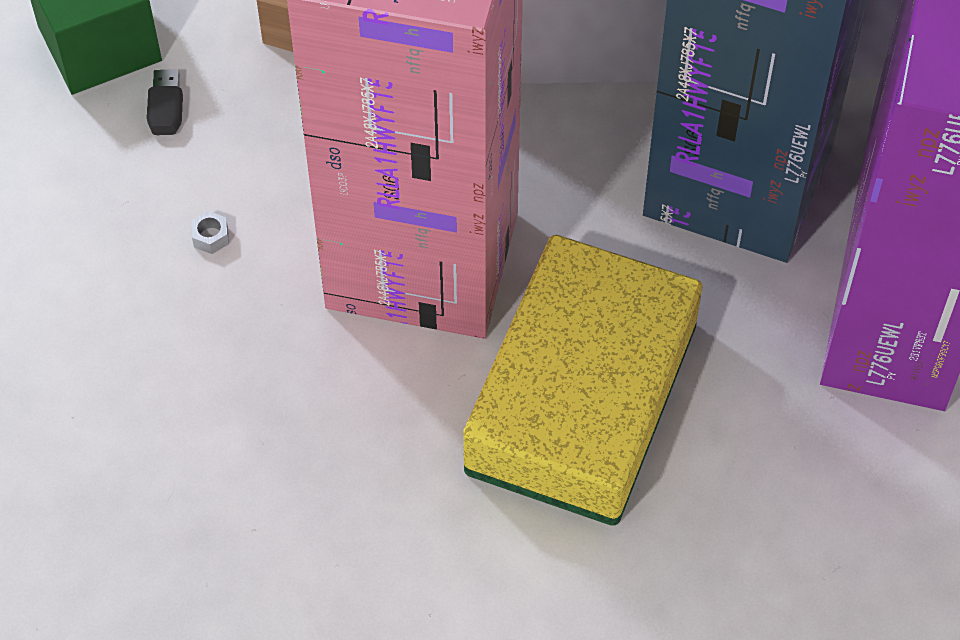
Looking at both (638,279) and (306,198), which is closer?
(638,279)

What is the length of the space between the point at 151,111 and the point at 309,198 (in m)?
0.087

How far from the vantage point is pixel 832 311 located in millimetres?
940

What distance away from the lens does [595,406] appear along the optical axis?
2.864 feet

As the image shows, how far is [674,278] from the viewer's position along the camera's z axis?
906 millimetres

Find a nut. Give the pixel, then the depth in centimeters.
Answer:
[205,224], 96.0 centimeters

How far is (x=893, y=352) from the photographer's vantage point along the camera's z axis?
2.896ft

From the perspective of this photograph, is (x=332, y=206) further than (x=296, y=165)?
No

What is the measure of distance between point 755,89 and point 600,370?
13.3 centimetres

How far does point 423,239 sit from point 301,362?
0.093 m

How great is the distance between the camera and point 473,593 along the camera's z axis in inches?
34.21

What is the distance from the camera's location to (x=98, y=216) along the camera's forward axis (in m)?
0.968

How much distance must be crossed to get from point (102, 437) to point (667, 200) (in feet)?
0.894

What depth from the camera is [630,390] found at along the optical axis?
0.877m

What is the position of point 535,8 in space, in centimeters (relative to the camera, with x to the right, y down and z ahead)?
(2.5, -14.3, 96.0)

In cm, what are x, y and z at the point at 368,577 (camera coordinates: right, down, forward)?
(-4.6, 10.7, 87.3)

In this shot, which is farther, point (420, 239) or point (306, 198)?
point (306, 198)

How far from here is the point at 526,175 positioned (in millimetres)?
979
